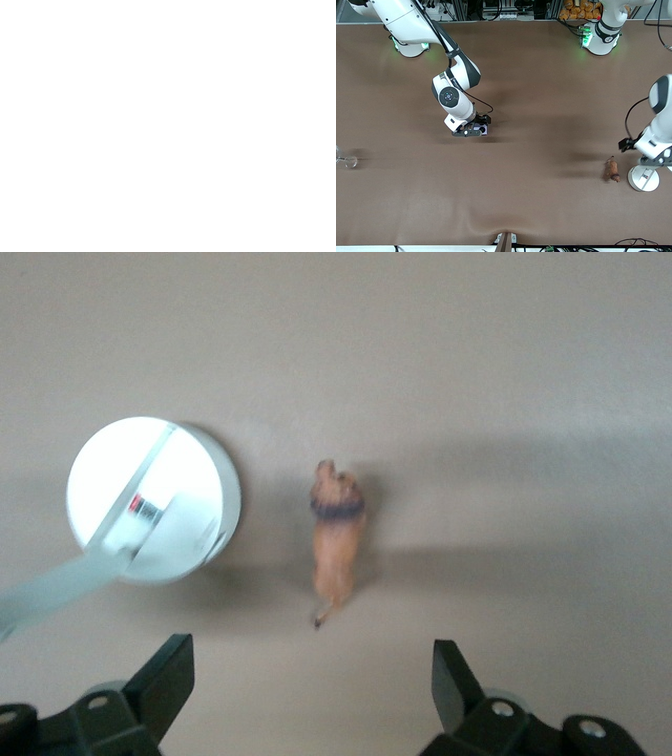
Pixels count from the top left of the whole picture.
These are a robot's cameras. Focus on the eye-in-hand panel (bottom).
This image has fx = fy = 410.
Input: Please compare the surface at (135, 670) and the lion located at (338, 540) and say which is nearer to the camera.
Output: the lion located at (338, 540)
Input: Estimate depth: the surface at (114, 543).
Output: 0.299 m
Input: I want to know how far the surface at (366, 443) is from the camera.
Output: 0.299 m
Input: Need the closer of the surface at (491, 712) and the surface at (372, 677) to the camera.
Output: the surface at (491, 712)
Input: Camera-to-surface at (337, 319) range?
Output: 0.291 m
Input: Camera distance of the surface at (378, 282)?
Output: 0.286 m
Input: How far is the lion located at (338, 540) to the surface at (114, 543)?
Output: 0.172 m
